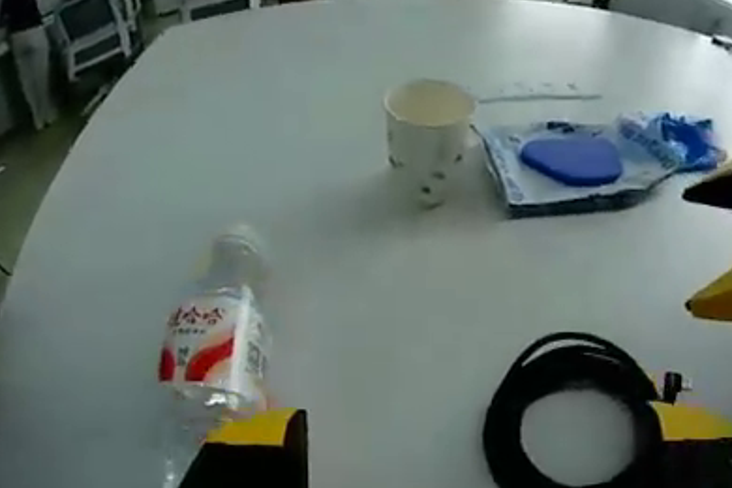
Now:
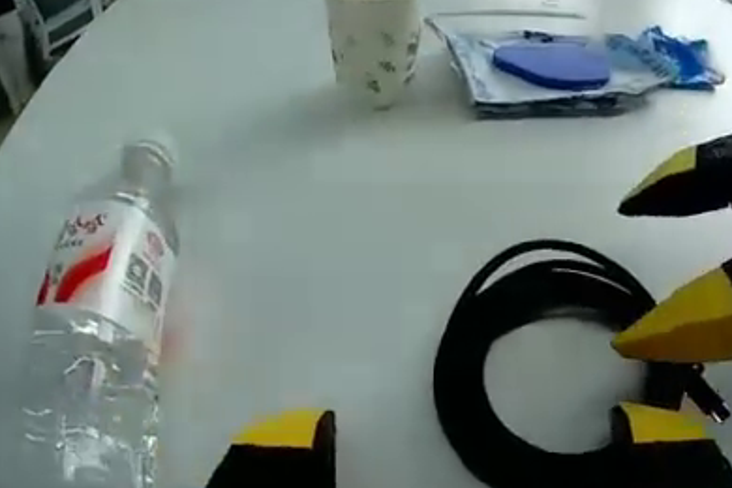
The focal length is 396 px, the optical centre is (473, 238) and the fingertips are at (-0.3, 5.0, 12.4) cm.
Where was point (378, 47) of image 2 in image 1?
[431, 160]
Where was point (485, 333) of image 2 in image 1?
[525, 397]
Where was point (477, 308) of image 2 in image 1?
[520, 379]
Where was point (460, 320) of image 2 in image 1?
[508, 386]
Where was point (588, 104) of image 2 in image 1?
[603, 200]
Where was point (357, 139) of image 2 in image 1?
[407, 238]
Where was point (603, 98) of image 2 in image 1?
[616, 195]
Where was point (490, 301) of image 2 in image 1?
[530, 373]
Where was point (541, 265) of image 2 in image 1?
[566, 351]
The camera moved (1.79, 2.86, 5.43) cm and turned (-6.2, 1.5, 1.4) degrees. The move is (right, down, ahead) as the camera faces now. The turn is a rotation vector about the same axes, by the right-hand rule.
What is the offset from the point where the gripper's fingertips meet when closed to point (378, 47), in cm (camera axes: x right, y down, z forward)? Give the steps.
In image 1: (431, 160)
Lens distortion: too large to triangulate
Depth ≈ 20.5 cm
Right of the camera ≈ -5.5 cm
Down from the camera ≈ -11.0 cm
Offset = (right, down, depth) - fingertips = (-5.5, -11.0, 20.5) - (-0.3, 5.0, 12.4) = (-5.2, -16.0, 8.1) cm
Between the fingers? no
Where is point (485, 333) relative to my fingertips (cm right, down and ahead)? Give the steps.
In image 1: (525, 397)
Lens distortion: too large to triangulate
Depth ≈ 15.2 cm
Right of the camera = (x - centre x) · depth / focal length = (485 - 473) · 15.2 / 396 = 0.5 cm
Down from the camera = (y - centre y) · depth / focal length = (333 - 238) · 15.2 / 396 = 3.6 cm
Offset = (right, down, depth) - fingertips = (0.5, 3.6, 15.2) - (-0.3, 5.0, 12.4) = (0.8, -1.4, 2.8) cm
Between the fingers? no
